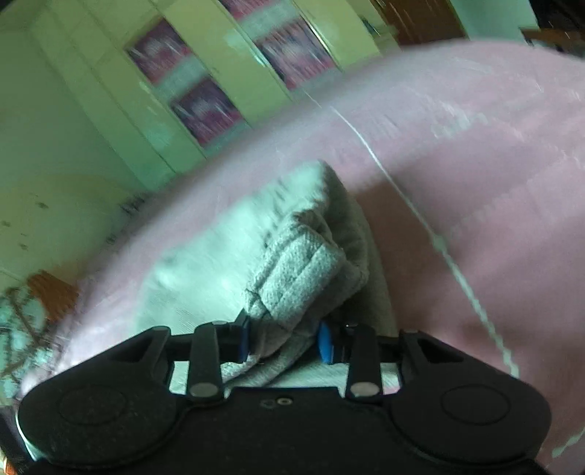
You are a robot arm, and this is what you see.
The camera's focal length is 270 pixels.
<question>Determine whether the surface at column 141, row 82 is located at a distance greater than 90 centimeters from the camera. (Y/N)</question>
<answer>Y</answer>
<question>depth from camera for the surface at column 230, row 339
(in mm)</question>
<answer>100 millimeters</answer>
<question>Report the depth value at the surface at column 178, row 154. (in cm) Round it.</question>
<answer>195 centimeters</answer>
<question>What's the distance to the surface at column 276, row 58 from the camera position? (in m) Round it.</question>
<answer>1.56 meters</answer>
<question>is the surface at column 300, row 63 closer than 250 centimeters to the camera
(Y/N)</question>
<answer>Y</answer>
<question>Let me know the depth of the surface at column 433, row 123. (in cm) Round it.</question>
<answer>31 centimeters</answer>
